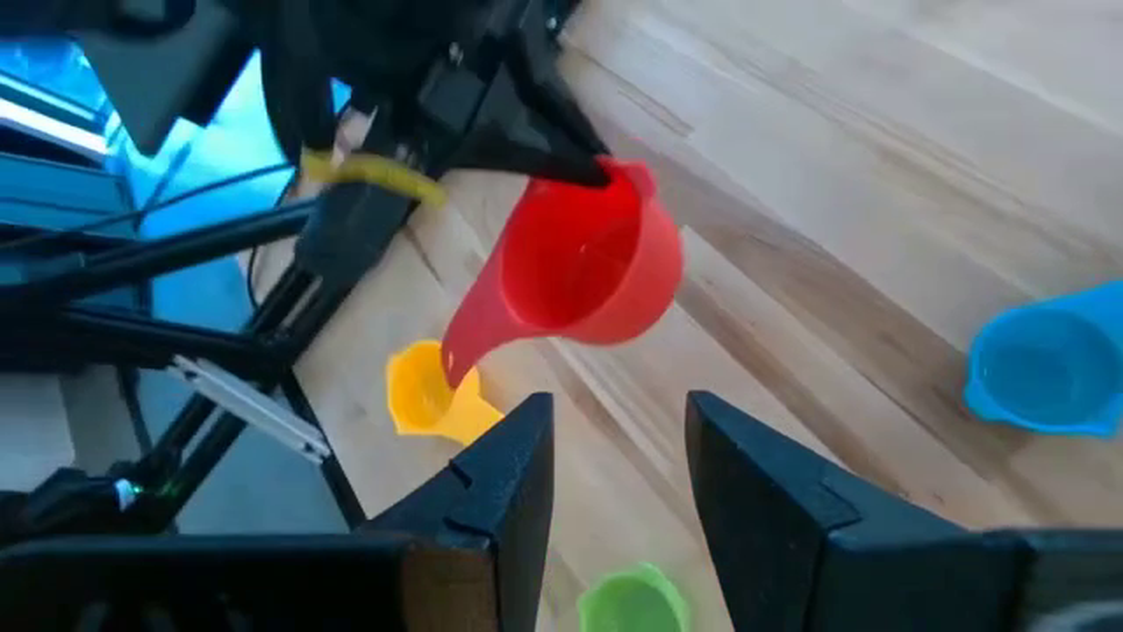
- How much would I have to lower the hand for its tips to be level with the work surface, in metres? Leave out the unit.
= 0.270
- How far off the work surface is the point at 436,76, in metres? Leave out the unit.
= 0.246
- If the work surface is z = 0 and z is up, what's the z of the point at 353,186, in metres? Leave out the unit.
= 0.264
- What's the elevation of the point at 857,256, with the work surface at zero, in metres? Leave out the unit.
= 0.000
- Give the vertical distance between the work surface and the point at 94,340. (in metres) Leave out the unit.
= 0.172
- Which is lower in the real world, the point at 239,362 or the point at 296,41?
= point at 239,362
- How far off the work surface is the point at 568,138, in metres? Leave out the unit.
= 0.185
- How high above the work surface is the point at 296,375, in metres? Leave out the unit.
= 0.000
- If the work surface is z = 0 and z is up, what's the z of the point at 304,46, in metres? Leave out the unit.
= 0.273
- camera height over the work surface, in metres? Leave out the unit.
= 0.373
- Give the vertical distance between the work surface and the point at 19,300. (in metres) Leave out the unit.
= 0.224
